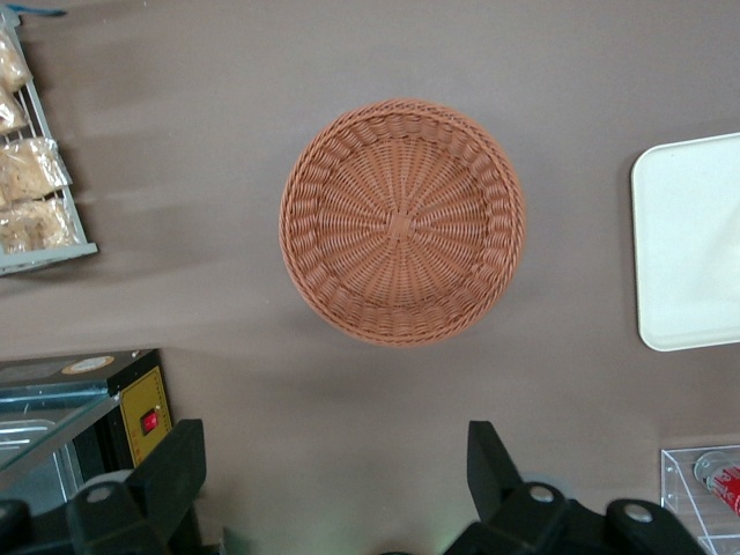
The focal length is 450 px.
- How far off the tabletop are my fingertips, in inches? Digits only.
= 17.5
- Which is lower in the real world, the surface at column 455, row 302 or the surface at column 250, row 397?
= surface at column 250, row 397
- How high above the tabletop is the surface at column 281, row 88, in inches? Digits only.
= 0.0
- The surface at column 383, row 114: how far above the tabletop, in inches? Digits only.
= 2.2
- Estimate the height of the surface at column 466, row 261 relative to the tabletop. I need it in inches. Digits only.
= 0.6
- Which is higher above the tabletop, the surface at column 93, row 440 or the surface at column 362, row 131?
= surface at column 93, row 440
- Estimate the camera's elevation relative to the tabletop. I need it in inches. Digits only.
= 23.4
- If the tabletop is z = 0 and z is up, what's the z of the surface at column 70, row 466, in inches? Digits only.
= 5.3
